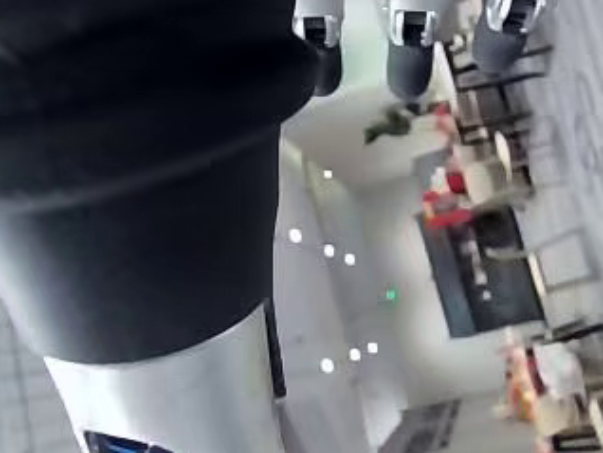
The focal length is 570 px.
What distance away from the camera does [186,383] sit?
7.4 cm

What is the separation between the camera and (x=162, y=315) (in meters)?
0.070

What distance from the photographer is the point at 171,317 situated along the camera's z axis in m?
0.070

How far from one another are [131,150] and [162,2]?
1.4 centimetres

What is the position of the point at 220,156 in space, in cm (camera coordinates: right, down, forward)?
(-0.9, -0.8, 6.3)

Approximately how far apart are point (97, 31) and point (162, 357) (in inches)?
1.57

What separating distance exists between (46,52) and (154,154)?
0.013 m

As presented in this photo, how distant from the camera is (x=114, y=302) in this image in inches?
2.68

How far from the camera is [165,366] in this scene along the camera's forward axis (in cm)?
7.3

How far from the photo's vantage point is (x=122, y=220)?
0.207 feet

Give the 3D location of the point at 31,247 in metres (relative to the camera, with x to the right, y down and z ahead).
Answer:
(-0.030, 0.002, 0.064)

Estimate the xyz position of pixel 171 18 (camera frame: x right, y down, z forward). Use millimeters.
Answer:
(-12, -20, 54)

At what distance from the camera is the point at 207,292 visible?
2.78 inches

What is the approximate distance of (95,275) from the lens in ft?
0.216

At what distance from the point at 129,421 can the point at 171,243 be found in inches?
1.06

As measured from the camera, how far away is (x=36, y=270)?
6.6 centimetres
